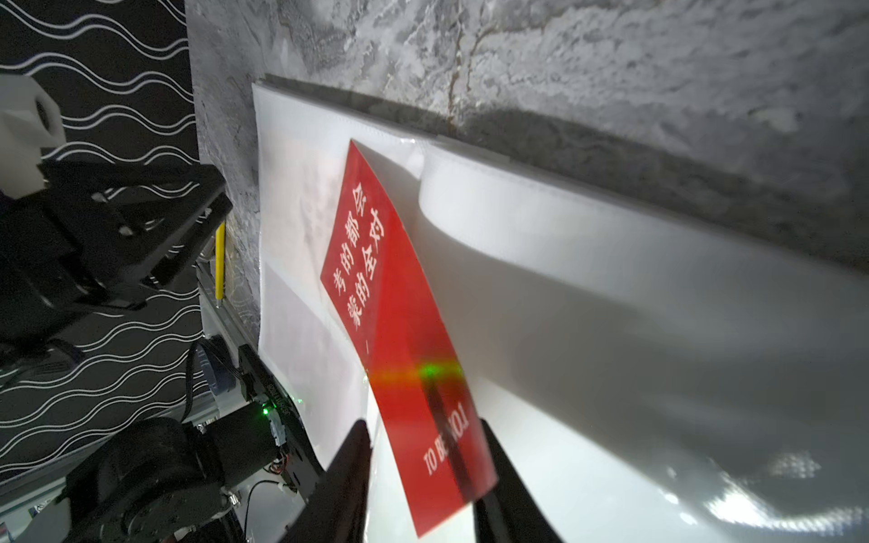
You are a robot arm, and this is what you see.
> on the wrist cam picture how far up or down is the red card located at (372,276) from where the fingers aim
A: 2.2 centimeters up B: 2.2 centimeters down
A
> L/R offset to the red card located at (372,276) from the tips?
A: 2.3 centimeters right B: 2.3 centimeters left
B
> What is the depth value of the red card located at (372,276)?
A: 8.5 centimeters B: 13.9 centimeters
B
